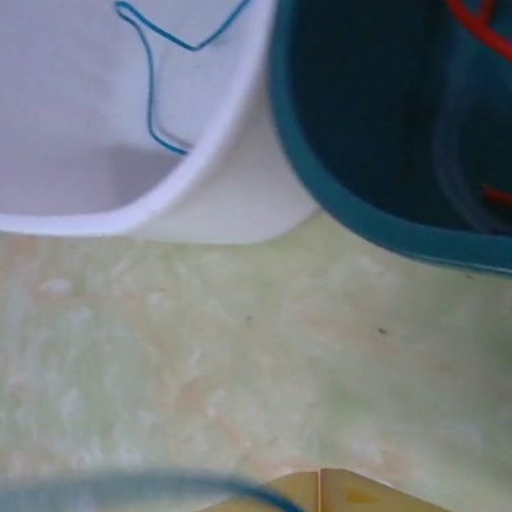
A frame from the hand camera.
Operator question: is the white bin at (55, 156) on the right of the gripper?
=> No
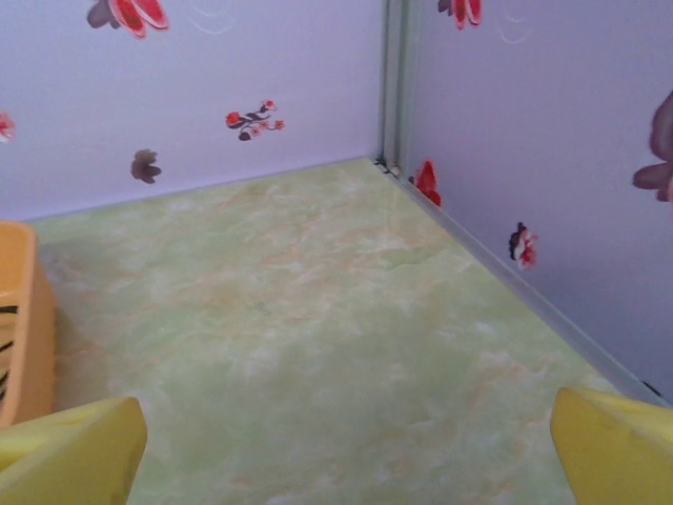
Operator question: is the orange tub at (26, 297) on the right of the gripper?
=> No
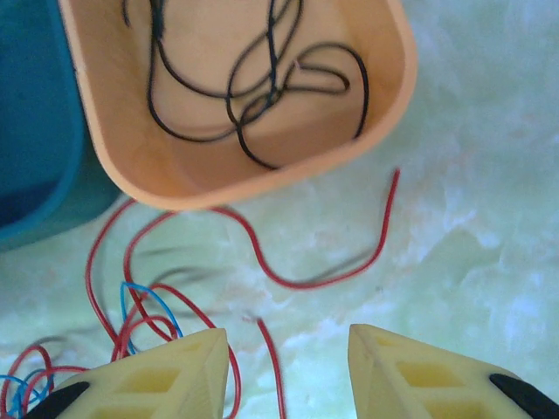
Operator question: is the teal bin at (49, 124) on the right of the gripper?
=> No
